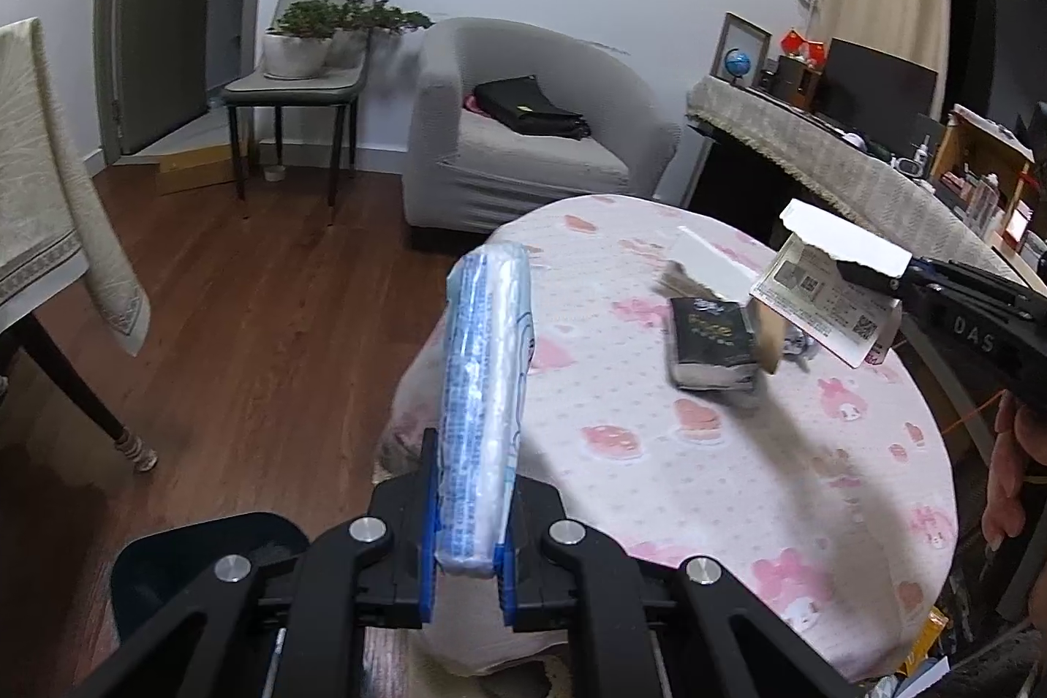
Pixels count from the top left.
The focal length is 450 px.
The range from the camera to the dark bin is 13.6 inches.
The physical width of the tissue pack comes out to 0.7 inches.
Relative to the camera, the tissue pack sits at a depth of 3.5 inches.
